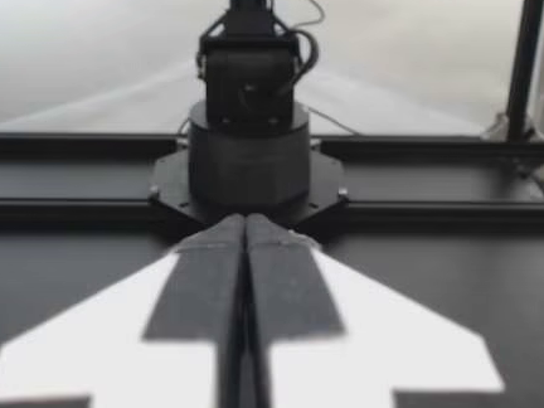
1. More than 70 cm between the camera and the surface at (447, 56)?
yes
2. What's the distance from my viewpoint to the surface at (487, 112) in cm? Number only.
102.3
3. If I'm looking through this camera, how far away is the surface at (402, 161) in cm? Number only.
92.9
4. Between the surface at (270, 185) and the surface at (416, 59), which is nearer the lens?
surface at (270, 185)
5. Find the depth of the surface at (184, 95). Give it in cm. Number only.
101.5
